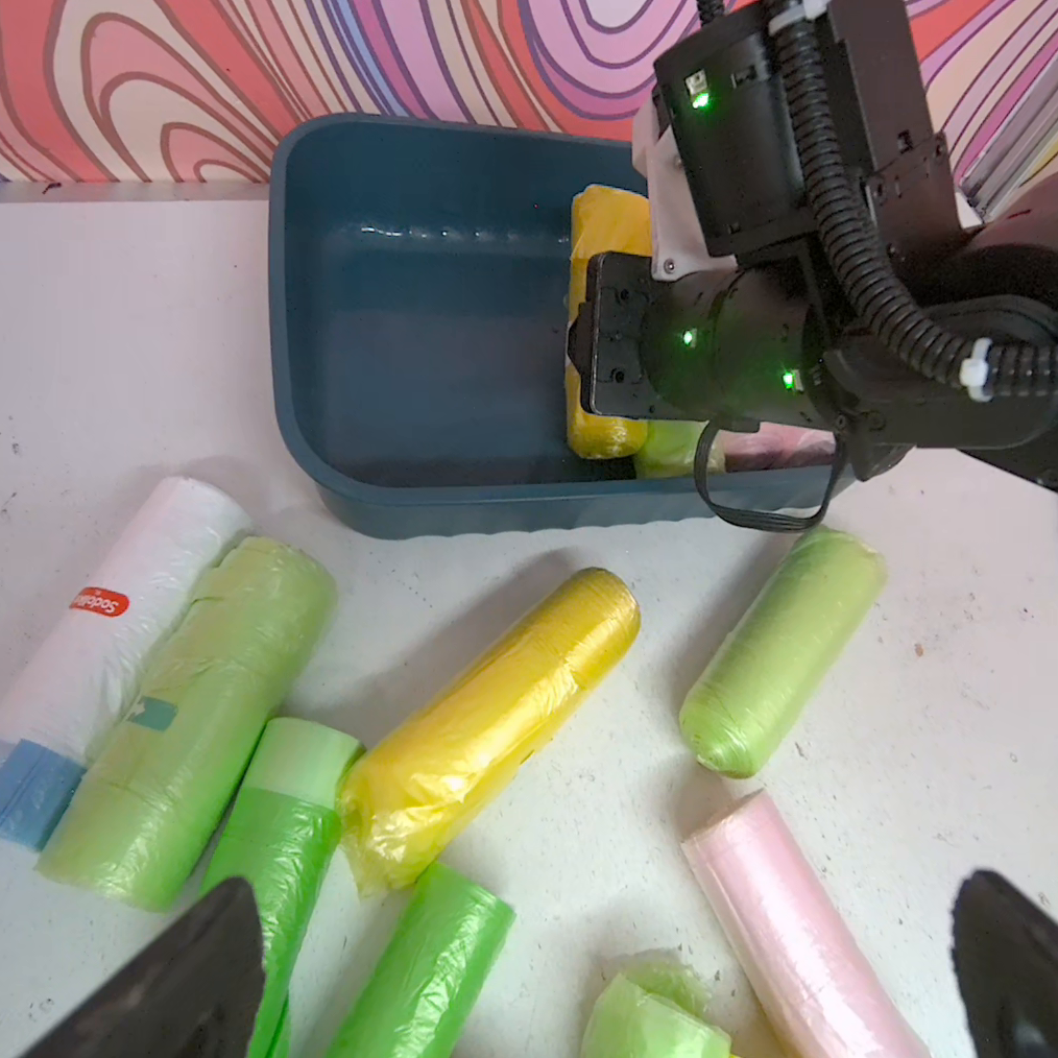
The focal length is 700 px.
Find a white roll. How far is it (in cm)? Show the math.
Pixel: (7, 788)
Opposite edges: (49, 634), (134, 691)
Size in the image = sqrt((134 - 49)**2 + (691 - 634)**2) = 102 px
Actual size ~ 3.9 cm
Distance from the camera = focal length * actual size / size in the image = 700 * 3.9 / 102 = 26.8 cm
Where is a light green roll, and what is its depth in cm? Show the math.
Pixel: (126, 844)
Opposite edges: (139, 695), (250, 756)
Size in the image = sqrt((250 - 139)**2 + (756 - 695)**2) = 127 px
Actual size ~ 4.7 cm
Distance from the camera = focal length * actual size / size in the image = 700 * 4.7 / 127 = 25.9 cm
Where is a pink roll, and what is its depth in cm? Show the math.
Pixel: (828, 1006)
Opposite edges: (764, 1008), (864, 957)
Size in the image = sqrt((864 - 764)**2 + (1008 - 957)**2) = 112 px
Actual size ~ 4.6 cm
Distance from the camera = focal length * actual size / size in the image = 700 * 4.6 / 112 = 28.7 cm
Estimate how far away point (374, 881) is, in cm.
28.4
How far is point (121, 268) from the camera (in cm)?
40.8
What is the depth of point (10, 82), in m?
0.397
